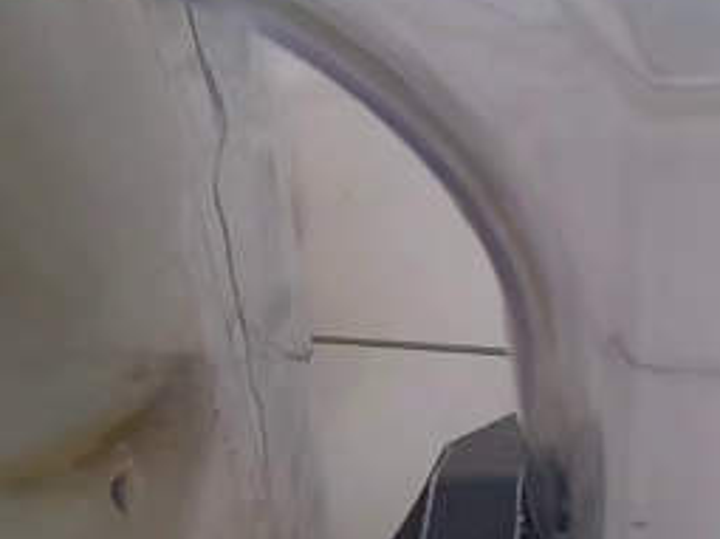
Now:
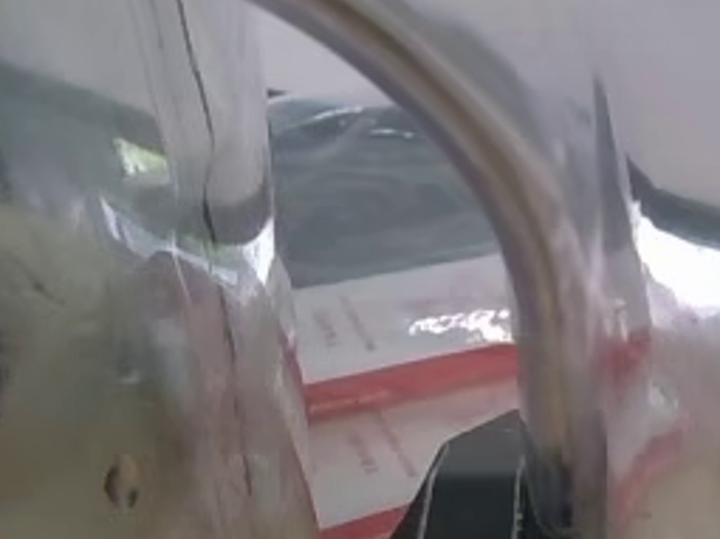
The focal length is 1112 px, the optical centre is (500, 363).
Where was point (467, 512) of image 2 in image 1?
on the gripper
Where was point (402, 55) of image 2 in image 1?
moved
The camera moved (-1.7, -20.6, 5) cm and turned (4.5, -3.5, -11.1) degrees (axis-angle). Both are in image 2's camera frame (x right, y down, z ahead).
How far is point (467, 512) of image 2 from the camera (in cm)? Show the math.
Same point in image 1: it moves with the camera, so can't triangulate
Estimated depth ≈ 7.0 cm
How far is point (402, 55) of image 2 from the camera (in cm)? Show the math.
Same point in image 1: it moved, so can't triangulate
Estimated depth ≈ 6.5 cm
